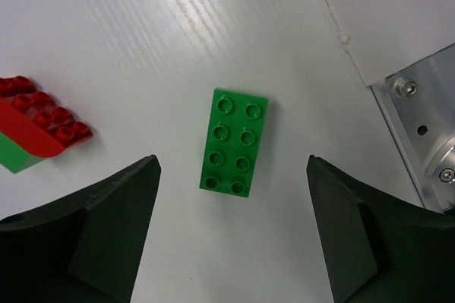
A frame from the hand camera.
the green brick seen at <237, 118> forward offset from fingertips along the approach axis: 3.3 centimetres.
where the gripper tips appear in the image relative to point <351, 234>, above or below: Above.
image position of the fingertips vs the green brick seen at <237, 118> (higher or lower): Lower.
